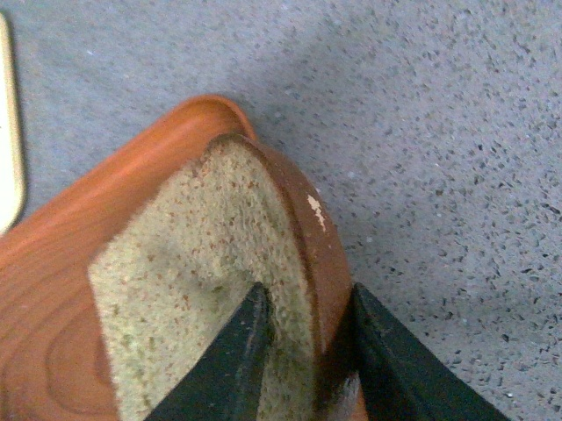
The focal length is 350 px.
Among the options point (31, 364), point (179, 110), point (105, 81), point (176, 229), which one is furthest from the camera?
point (105, 81)

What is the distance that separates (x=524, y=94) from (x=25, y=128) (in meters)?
0.326

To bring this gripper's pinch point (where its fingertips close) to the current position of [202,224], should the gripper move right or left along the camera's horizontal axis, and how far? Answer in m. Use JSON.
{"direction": "left", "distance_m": 0.035}

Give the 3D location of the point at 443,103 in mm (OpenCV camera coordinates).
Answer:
(69, -48, 148)

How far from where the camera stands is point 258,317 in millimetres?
82

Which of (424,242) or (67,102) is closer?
(424,242)

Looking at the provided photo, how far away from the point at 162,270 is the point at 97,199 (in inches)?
4.39

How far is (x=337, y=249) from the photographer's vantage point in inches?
3.65

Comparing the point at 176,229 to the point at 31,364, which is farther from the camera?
the point at 31,364

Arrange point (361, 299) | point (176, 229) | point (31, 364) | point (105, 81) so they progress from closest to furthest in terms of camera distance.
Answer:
point (361, 299), point (176, 229), point (31, 364), point (105, 81)

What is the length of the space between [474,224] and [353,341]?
7.6cm

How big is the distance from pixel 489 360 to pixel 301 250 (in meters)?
0.095

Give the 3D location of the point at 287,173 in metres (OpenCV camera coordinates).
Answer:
(0.002, -0.011, 0.095)

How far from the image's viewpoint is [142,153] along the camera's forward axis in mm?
207

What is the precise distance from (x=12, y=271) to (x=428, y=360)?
27.6cm

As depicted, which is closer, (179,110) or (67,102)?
(179,110)

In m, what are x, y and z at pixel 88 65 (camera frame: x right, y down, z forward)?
(-0.141, -0.109, 0.253)

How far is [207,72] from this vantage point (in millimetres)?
204

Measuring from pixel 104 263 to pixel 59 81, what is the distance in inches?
7.06

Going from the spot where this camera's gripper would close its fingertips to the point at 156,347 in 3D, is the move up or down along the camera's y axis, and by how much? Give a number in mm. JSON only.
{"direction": "down", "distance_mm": 29}

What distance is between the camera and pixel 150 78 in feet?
0.731

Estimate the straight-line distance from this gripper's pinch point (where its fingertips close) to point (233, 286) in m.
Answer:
0.023

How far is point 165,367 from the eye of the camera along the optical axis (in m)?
0.131

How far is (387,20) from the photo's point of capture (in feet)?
0.540

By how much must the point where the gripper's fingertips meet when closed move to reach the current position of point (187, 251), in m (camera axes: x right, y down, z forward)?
(-0.042, -0.009, 0.026)

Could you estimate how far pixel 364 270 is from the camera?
0.489ft

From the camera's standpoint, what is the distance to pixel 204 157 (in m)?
0.120
